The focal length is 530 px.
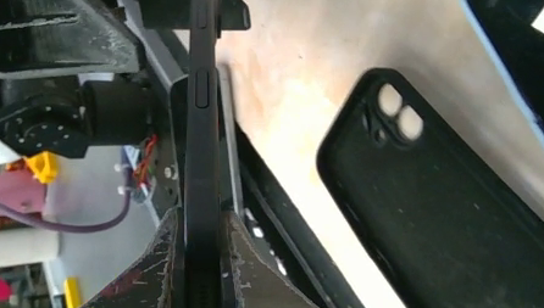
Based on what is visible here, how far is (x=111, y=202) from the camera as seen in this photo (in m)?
0.627

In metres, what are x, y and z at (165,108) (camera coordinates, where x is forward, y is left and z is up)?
(0.481, 0.099, 0.042)

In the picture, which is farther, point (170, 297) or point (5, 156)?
point (5, 156)

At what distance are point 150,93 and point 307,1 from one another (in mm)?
220

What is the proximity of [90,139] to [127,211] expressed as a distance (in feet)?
0.485

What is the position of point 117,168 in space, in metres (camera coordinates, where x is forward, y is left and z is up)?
(0.581, 0.174, -0.016)

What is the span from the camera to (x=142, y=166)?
1.686 ft

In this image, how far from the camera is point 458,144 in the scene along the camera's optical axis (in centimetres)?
23.6

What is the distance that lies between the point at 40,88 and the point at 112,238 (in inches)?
10.47

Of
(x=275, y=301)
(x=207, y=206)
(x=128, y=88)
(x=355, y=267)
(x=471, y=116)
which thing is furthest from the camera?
(x=128, y=88)

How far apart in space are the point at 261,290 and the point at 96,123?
1.319 ft

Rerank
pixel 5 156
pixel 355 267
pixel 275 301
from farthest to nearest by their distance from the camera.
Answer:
pixel 5 156, pixel 355 267, pixel 275 301

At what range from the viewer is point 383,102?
276mm

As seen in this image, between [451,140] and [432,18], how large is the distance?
0.193 ft

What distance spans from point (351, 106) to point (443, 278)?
9.7cm

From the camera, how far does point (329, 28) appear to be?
307mm

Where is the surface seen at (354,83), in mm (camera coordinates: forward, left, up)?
(294, -44, 39)

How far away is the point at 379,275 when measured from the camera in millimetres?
285

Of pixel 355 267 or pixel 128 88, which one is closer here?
pixel 355 267

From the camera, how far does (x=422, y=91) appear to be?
10.12 inches

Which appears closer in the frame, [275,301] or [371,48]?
[275,301]

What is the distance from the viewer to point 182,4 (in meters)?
0.288

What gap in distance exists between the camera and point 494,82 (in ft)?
0.748
